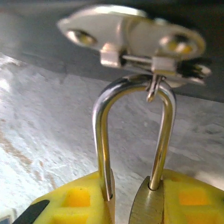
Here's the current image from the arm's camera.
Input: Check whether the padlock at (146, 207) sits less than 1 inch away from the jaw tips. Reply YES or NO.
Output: YES
